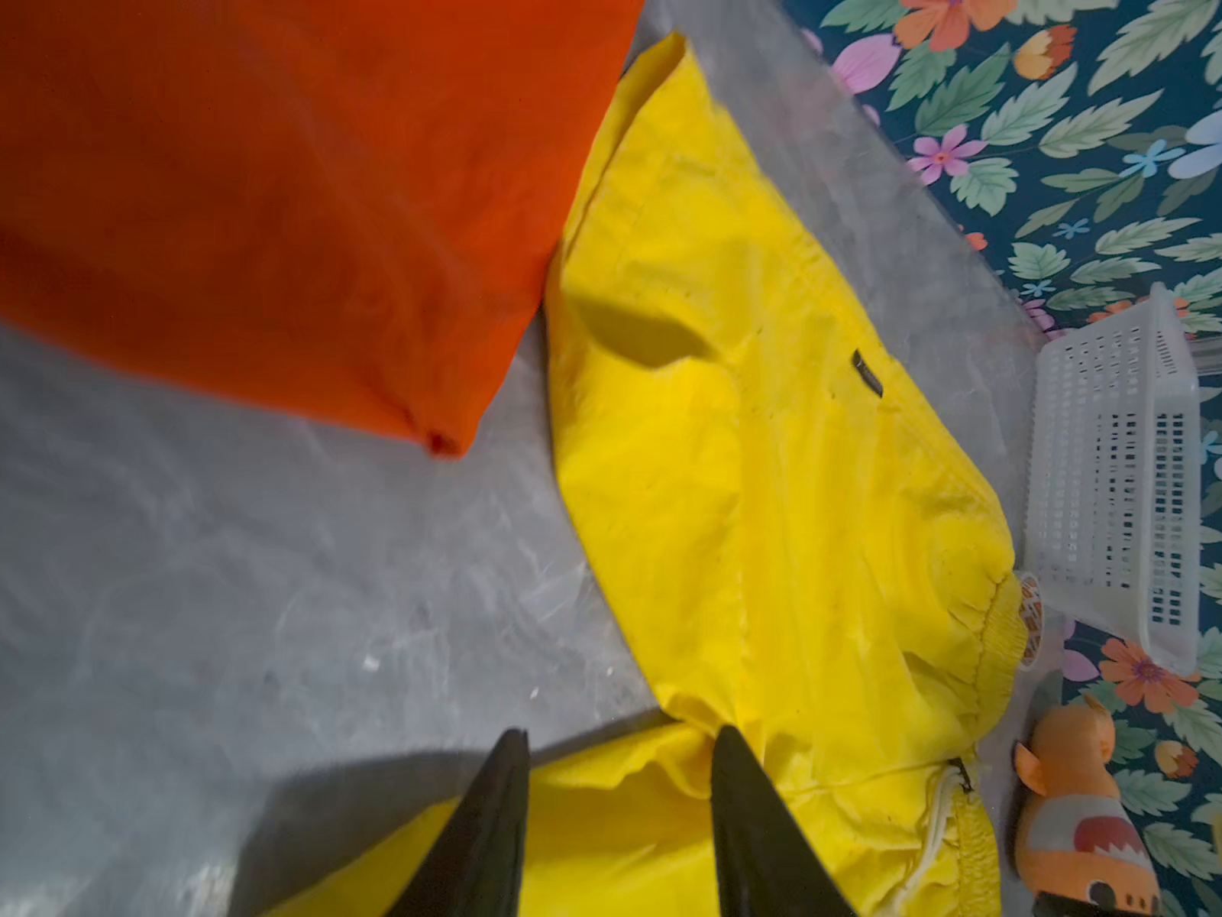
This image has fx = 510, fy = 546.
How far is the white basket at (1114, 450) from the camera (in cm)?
49.1
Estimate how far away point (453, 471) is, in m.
0.21
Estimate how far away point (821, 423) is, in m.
0.34
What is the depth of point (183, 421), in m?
0.16
